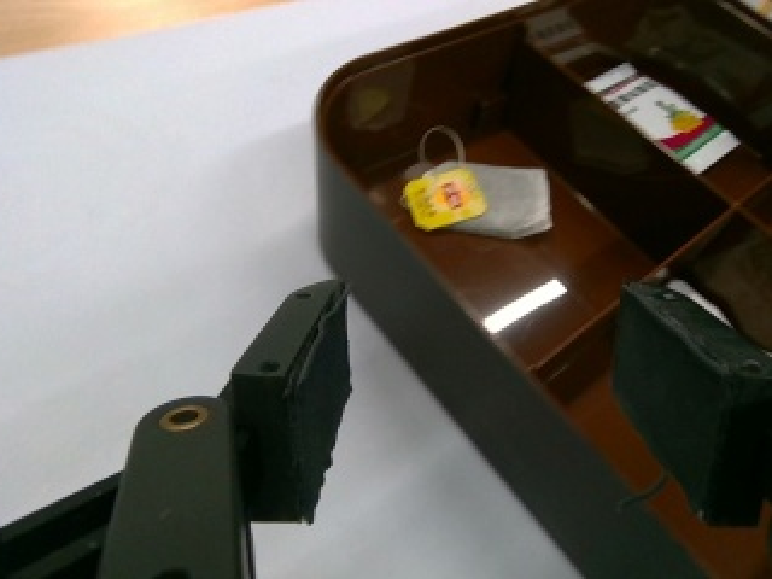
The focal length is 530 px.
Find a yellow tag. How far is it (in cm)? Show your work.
Position in the image: (445, 199)
Opposite edges: (408, 208), (480, 187)
Apparent span = sqrt((480 - 408)^2 + (208 - 187)^2) = 75 px
Physical span: about 3.4 cm
Depth = focal length * physical span / apparent span = 530 * 3.4 / 75 = 24.0 cm
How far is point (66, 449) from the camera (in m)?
0.164
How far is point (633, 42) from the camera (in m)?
0.309
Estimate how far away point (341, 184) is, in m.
0.167
